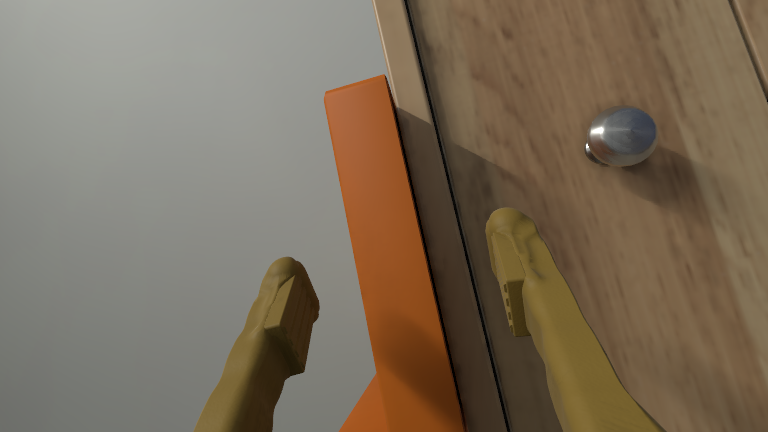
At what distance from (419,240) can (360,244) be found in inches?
1.19

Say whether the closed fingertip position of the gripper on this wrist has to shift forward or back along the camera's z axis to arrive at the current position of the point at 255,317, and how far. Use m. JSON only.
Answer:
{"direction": "back", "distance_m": 0.023}

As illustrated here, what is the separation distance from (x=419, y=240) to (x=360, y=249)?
0.030 meters

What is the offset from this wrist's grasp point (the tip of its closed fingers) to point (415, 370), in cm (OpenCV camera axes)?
(1.0, 5.4, 2.4)

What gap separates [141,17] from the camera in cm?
83.5

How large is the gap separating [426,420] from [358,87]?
0.558 feet

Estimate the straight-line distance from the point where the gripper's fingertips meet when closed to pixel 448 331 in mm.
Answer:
90

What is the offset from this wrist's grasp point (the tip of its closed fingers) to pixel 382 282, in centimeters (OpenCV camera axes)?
(-0.6, 1.3, 3.1)

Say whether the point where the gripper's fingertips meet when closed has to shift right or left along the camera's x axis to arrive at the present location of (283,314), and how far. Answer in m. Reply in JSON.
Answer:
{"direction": "left", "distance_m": 0.038}

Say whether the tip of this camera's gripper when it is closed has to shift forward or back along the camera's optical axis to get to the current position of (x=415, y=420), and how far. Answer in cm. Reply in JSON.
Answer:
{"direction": "forward", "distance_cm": 2.2}

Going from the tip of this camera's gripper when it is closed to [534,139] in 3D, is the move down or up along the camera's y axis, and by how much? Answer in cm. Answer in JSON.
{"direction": "up", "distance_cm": 7.0}

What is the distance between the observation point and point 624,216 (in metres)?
0.201

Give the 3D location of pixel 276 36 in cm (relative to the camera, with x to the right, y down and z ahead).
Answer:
(-24.8, -41.4, 76.3)

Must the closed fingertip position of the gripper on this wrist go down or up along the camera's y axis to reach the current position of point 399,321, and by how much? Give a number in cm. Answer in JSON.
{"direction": "down", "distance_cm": 3.1}

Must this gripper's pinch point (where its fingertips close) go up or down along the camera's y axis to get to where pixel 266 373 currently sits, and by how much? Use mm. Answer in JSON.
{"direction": "down", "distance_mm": 25}

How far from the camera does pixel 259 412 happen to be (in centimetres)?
8.5

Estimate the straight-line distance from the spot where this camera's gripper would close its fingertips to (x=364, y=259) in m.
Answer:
0.037

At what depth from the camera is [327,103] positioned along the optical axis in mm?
180

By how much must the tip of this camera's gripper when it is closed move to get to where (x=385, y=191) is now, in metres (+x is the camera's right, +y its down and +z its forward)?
(-0.005, -0.033, 0.035)

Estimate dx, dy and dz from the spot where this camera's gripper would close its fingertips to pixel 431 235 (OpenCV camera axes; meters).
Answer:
(0.024, -0.008, 0.074)
